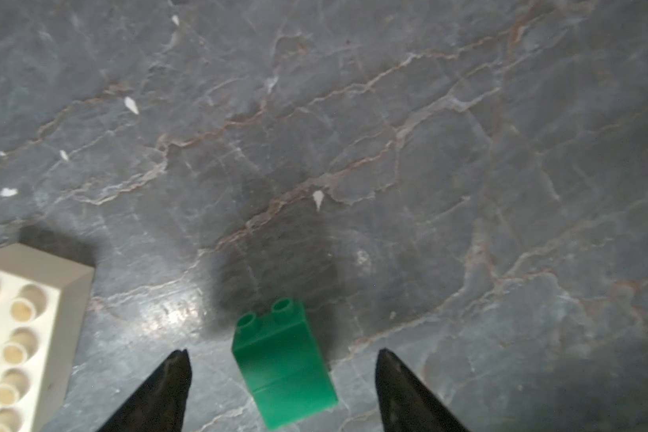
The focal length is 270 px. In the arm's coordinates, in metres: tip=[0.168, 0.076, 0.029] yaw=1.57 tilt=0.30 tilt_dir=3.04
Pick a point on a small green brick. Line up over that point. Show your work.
Small green brick: at (274, 349)
Spot straight below the gripper: (287, 351)
Error right in the image ≈ -0.005 m
Error up in the image ≈ 0.000 m
Image right, in the arm's axes = (cos(yaw), sin(yaw)) = (cos(1.57), sin(1.57)) = (0.001, 1.000)
Image up, in the arm's axes = (-sin(yaw), cos(yaw)) = (-1.000, 0.001)
Move = error right × image right + error up × image up = -0.005 × (0.001, 1.000) + 0.000 × (-1.000, 0.001) = (0.000, -0.005) m
Goal = tip + move = (0.168, 0.076) + (0.000, -0.005) = (0.168, 0.071) m
Distance to move = √(0.000² + (-0.005)²) = 0.005 m
Lined up before the move (within 0.02 m)? 0.005 < 0.02, so yes
